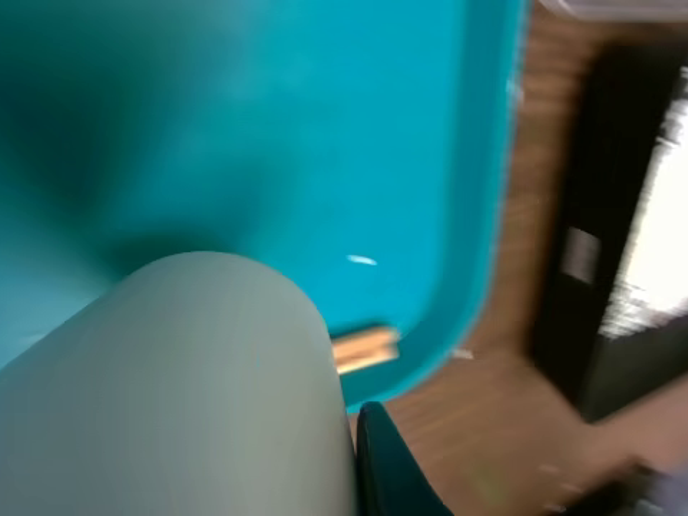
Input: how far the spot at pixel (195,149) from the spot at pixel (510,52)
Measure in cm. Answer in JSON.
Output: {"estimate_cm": 10.7}
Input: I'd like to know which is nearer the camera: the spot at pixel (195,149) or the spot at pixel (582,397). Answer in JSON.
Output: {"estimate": "spot at pixel (195,149)"}
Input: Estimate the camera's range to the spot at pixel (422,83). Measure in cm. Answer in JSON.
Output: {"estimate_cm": 15.9}
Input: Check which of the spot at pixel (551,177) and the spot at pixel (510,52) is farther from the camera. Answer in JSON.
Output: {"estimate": "spot at pixel (551,177)"}
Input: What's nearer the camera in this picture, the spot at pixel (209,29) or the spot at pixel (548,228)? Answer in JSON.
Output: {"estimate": "spot at pixel (209,29)"}
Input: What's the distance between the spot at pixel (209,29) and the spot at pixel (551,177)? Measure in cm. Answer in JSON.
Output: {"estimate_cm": 15.8}
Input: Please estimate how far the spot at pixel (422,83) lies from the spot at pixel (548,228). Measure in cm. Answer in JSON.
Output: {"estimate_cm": 10.7}
